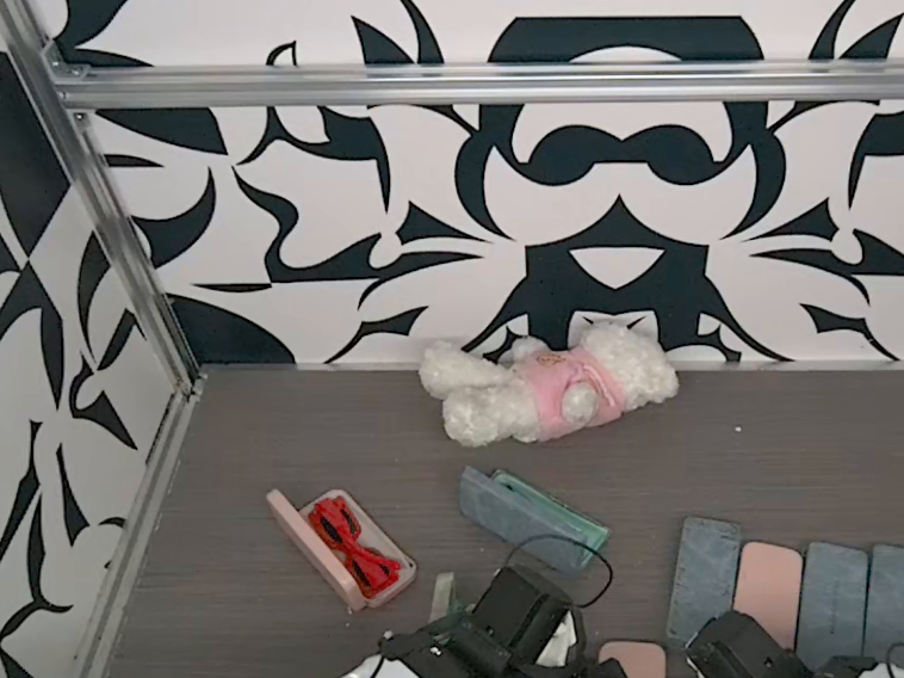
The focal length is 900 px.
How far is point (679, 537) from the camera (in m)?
1.026
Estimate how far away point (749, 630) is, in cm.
72.2
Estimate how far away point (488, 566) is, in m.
1.034
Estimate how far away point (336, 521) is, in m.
1.036
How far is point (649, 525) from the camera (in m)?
1.041
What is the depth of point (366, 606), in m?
0.975
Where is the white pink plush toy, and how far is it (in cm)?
(533, 390), 107.8 cm
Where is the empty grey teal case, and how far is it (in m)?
(540, 523), 0.974 m
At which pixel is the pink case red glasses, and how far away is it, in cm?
(366, 567), 101.7 cm
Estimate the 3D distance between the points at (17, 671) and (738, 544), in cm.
76.6
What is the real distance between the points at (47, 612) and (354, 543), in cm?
32.5
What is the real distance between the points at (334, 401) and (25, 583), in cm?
44.1
